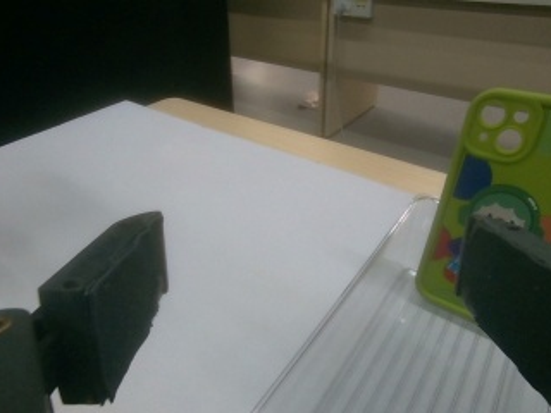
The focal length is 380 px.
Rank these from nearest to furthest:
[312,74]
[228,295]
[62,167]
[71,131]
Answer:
[228,295] → [62,167] → [71,131] → [312,74]

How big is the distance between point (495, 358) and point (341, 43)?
164.6cm

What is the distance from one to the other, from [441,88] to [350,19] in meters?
0.48

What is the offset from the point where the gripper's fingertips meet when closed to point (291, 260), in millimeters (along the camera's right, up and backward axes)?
(5, -41, -214)

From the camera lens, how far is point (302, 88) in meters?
2.57

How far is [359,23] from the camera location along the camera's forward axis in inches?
61.63

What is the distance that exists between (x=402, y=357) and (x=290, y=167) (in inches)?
10.37

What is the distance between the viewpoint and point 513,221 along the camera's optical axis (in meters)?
0.23

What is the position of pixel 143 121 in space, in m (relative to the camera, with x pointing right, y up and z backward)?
(-0.205, 0.133, -0.582)

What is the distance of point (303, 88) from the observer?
256.7 centimetres

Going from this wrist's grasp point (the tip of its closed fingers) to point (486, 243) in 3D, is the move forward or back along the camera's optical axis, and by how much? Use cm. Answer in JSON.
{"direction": "back", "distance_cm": 2.5}

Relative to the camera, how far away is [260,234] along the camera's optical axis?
356 millimetres

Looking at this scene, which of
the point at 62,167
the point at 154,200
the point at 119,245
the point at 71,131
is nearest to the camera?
the point at 119,245

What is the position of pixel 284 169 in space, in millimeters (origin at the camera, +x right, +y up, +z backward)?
(11, 45, -453)

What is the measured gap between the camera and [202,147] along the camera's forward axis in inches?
19.96

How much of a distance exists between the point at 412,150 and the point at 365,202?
5.225ft

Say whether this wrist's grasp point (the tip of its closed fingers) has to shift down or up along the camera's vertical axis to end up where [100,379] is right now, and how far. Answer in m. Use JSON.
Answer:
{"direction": "down", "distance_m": 0.024}

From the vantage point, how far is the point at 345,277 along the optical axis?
30.8 centimetres

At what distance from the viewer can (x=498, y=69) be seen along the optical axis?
4.483 ft

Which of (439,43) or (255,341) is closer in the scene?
(255,341)

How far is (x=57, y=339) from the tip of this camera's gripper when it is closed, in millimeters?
70

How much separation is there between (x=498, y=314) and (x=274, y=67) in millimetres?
3097

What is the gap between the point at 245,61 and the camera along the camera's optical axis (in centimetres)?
314.9

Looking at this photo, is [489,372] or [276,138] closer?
[489,372]

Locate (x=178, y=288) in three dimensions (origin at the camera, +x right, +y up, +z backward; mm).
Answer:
(-79, -67, -306)

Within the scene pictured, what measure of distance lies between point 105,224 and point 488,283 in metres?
0.37
